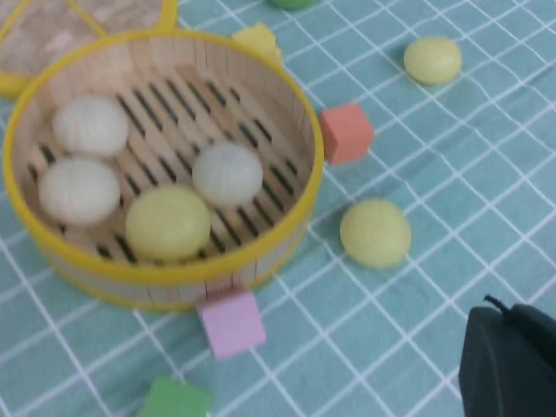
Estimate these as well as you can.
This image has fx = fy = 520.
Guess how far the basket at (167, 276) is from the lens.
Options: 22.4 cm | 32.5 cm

32.5 cm

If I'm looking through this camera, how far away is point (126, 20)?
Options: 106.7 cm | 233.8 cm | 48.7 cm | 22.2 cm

48.7 cm

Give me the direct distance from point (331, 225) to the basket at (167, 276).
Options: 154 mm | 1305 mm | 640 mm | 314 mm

154 mm

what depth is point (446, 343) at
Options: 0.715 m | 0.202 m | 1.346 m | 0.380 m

0.380 m

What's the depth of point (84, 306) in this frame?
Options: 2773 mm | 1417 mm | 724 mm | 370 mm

370 mm

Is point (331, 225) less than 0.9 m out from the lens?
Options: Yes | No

Yes

